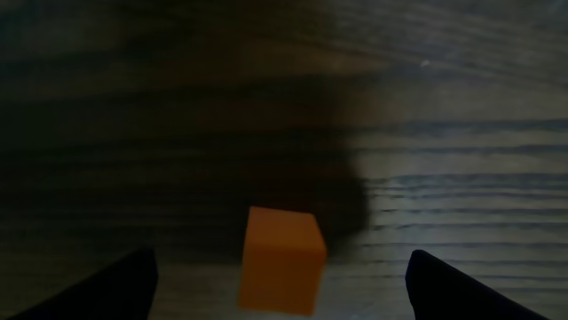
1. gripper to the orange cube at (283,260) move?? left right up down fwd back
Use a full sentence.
The fingertips will meet the orange cube at (283,260) after a gripper-frame move of 2 mm to the right, 8 mm up and 5 mm back.
